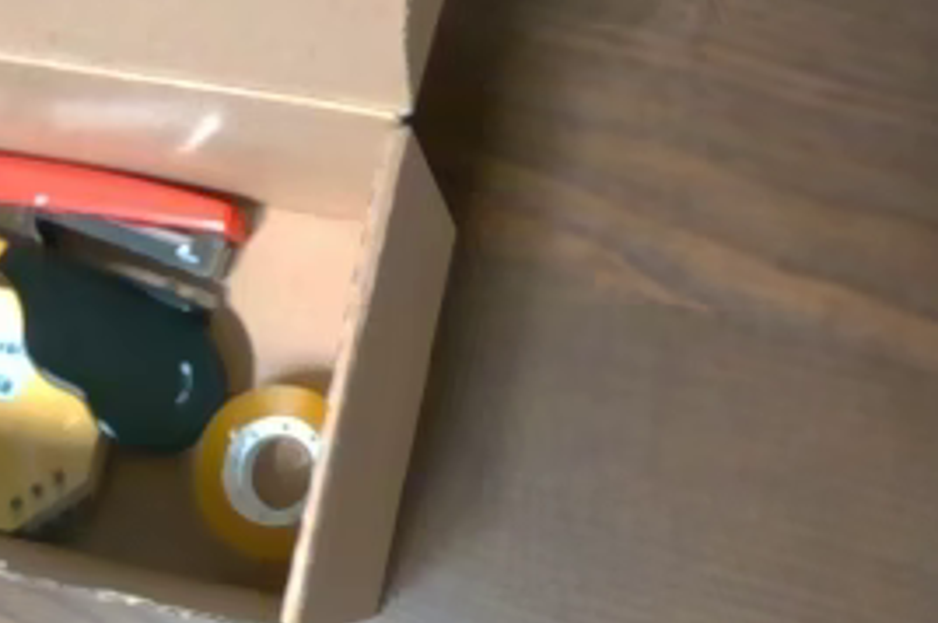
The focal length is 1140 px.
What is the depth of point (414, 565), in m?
0.376
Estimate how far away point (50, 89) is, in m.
0.321
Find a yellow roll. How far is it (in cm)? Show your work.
Location: (278, 414)
Endpoints: (233, 548), (274, 385)
Apparent size = sqrt((274 - 233)**2 + (548 - 385)**2) = 168 px
Real size ~ 5.4 cm
Distance = focal length * real size / apparent size = 1140 * 5.4 / 168 = 36.6 cm
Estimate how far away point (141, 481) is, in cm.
38.7
